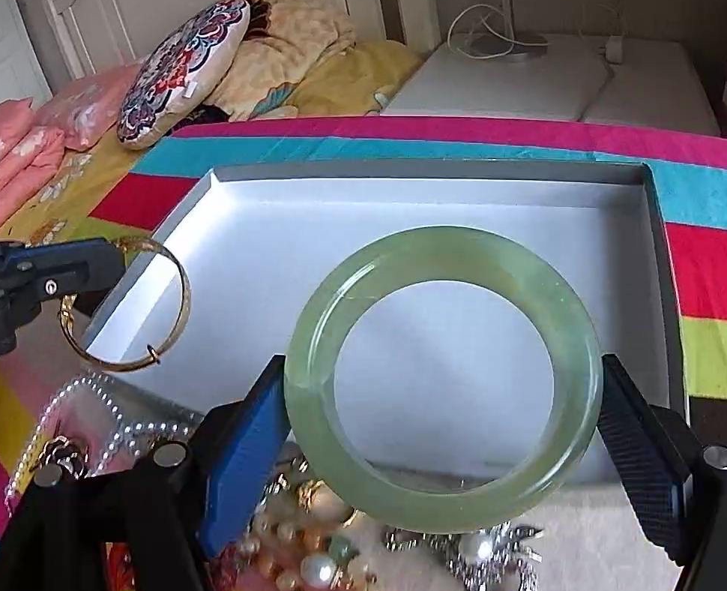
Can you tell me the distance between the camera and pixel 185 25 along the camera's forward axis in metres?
0.84

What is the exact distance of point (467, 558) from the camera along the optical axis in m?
0.14

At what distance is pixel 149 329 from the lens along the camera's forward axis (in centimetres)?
26.3

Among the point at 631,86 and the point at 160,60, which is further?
the point at 160,60

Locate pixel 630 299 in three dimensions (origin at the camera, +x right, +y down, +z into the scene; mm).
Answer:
(123, 4, 190)

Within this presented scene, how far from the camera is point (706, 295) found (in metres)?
0.18

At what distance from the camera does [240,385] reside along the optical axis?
0.22 m

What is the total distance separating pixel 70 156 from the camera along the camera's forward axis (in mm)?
1060

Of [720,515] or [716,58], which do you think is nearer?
[720,515]

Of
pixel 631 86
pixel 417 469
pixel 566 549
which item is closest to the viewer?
pixel 566 549

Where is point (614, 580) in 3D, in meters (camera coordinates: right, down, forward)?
(0.081, 0.105, 0.123)

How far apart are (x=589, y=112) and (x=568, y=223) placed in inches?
17.16

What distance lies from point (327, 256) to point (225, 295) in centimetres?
6.6

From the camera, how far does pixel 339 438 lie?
0.340ft

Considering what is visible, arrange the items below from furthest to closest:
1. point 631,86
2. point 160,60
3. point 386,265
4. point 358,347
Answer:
1. point 160,60
2. point 631,86
3. point 358,347
4. point 386,265

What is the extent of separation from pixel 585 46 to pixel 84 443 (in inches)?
36.53

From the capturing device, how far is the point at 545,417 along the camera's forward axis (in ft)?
0.56

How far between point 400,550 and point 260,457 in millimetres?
94

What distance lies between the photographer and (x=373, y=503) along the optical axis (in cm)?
9.8

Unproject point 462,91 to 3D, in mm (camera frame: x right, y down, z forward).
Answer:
(152, -323, 674)

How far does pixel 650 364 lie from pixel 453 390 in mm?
85

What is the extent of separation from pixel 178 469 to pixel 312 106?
31.73 inches
